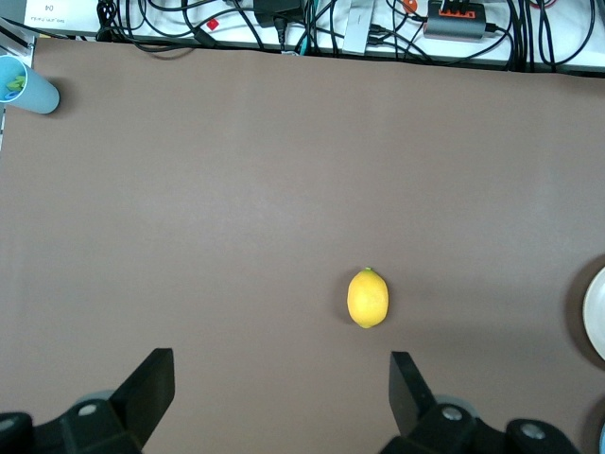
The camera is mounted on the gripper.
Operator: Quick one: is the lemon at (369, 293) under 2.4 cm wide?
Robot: no
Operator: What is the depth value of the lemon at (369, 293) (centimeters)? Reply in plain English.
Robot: Around 55 cm.
